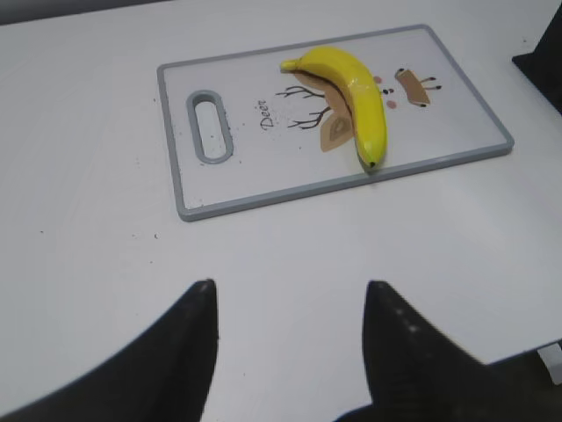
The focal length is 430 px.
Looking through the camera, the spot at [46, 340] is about 342mm away.
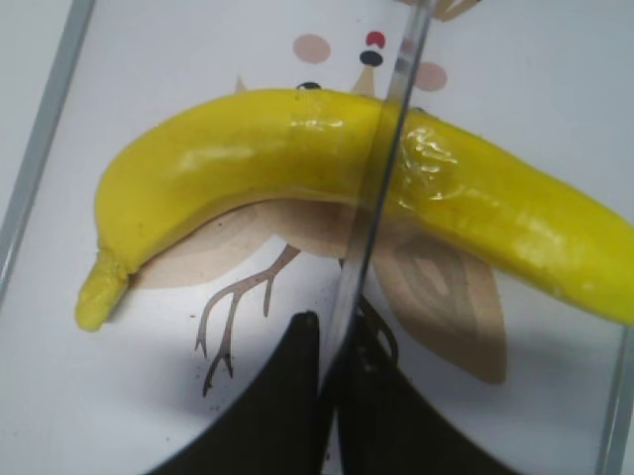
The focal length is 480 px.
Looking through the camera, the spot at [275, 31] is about 156mm away.
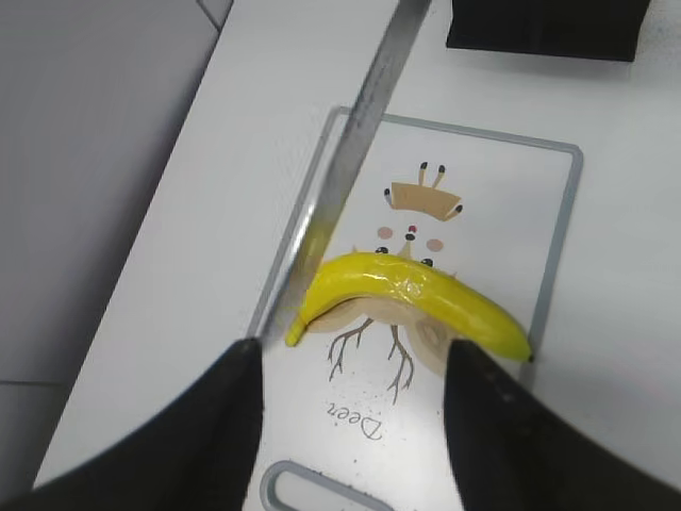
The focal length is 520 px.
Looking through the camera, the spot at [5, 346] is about 433mm away.
